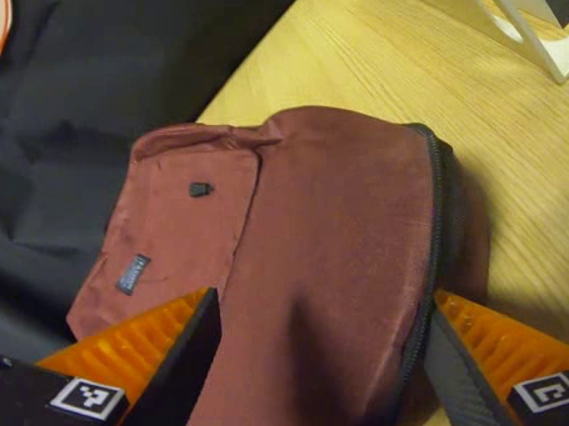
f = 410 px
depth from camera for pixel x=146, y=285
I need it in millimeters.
Approximately 341 millimeters.
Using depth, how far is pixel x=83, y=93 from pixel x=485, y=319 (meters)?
Approximately 0.677 meters.
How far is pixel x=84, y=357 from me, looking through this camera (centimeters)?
Approximately 9.7 centimeters.
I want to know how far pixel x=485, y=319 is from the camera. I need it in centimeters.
Approximately 11.7 centimeters.
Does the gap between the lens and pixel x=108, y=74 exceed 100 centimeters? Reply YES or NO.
NO.
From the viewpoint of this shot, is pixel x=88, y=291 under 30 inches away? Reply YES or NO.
YES.
